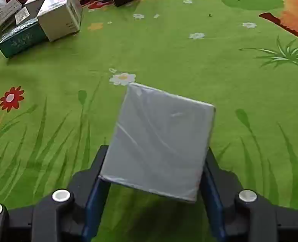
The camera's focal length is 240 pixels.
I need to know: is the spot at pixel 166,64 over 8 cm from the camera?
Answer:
Yes
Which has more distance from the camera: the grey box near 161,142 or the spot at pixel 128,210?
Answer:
The spot at pixel 128,210
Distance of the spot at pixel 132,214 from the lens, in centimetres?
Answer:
Approx. 12 cm
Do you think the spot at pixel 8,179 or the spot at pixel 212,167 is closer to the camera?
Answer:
The spot at pixel 212,167
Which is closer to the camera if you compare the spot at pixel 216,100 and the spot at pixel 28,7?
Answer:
The spot at pixel 216,100
